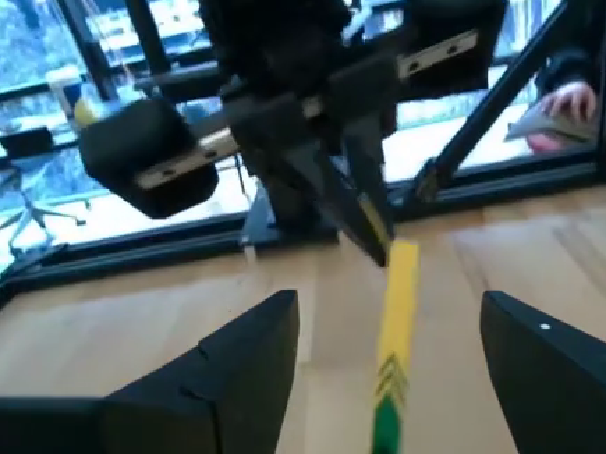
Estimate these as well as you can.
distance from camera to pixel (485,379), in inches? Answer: about 12 in
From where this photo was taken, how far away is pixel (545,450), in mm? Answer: about 74 mm
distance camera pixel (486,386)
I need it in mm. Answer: about 290 mm
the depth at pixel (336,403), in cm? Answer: about 31 cm
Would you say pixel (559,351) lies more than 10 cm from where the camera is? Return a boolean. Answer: false
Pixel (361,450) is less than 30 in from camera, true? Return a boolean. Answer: true
